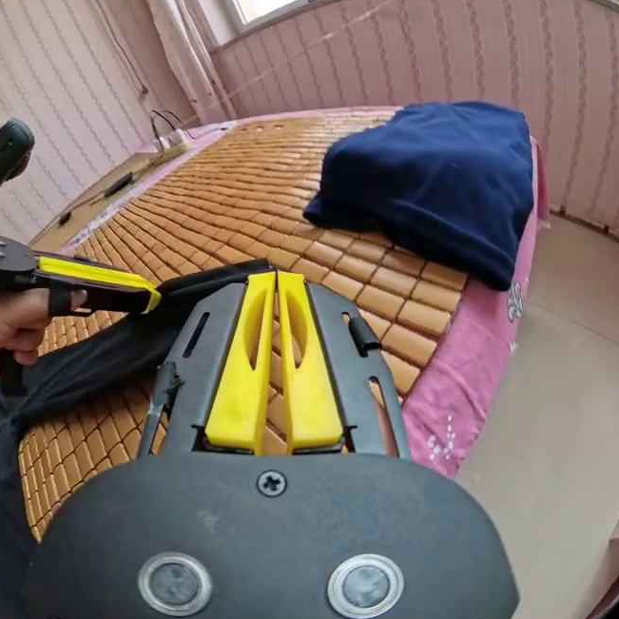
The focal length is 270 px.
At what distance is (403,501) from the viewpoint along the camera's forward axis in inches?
1.81

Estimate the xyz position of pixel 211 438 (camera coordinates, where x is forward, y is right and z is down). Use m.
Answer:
(0.060, -0.023, 0.033)

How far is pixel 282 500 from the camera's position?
1.78 inches

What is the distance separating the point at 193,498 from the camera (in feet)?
0.140

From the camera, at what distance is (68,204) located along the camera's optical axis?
1.255 meters

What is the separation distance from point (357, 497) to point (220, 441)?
0.112ft

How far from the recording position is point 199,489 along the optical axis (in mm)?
44

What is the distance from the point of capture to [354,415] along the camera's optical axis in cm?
6.7

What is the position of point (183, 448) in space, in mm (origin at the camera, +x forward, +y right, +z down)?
(55, -29, 34)

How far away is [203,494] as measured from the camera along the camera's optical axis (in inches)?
1.72

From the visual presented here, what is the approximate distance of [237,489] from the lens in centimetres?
4.6

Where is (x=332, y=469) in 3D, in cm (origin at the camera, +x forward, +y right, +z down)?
(5.1, 0.5, 3.3)

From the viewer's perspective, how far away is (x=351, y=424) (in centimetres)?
6.5
